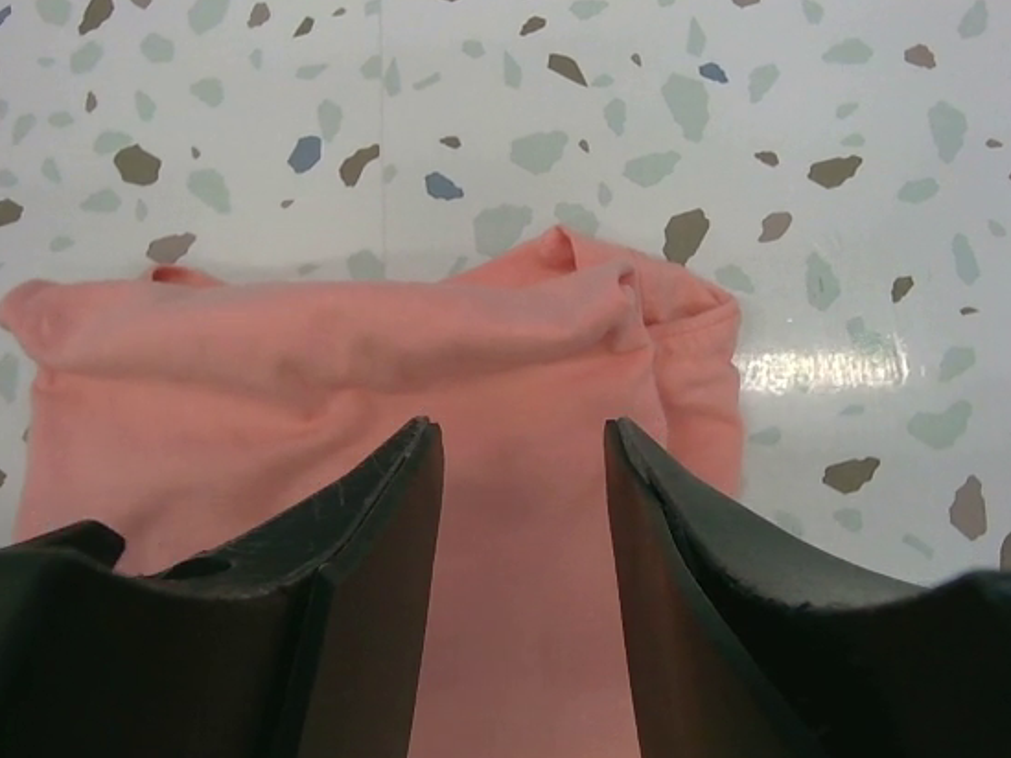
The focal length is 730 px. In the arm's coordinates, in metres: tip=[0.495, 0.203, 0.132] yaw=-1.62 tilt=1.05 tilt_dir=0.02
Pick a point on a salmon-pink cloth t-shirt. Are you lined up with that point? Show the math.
Salmon-pink cloth t-shirt: pixel (203, 401)
Going straight down, the gripper lands at: (557, 449)
Gap right in the picture: about -0.116 m
Gap up in the picture: about 0.016 m
Picture right, in the arm's axes = (cos(yaw), sin(yaw)) = (cos(-1.62), sin(-1.62)) = (-0.049, -0.999)
Picture up, in the arm's axes = (-sin(yaw), cos(yaw)) = (0.999, -0.049)
Move = gap right * picture right + gap up * picture up = -0.116 * (-0.049, -0.999) + 0.016 * (0.999, -0.049) = (0.022, 0.115) m
New position = tip + move = (0.495, 0.203) + (0.022, 0.115) = (0.517, 0.318) m
Length of the move = sqrt(0.022^2 + 0.115^2) = 0.117 m
Lined up (within 0.02 m)? 0.117 >= 0.02, so no
